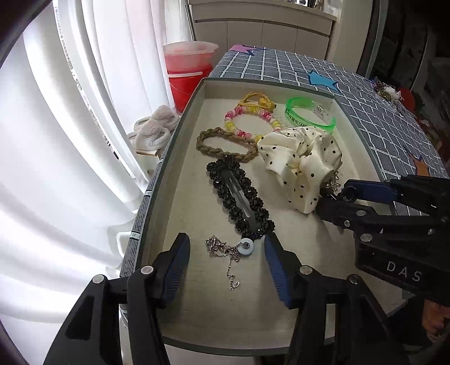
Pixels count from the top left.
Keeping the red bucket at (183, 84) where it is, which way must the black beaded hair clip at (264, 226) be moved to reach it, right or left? left
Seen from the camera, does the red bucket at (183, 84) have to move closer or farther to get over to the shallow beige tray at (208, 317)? closer
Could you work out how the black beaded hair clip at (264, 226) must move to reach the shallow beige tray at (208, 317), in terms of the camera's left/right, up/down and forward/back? left: 4.2 centimeters, down: 6.3 centimeters, back: 3.0 centimeters
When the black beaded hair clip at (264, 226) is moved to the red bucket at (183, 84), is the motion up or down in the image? up
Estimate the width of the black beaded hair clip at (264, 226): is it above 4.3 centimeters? no
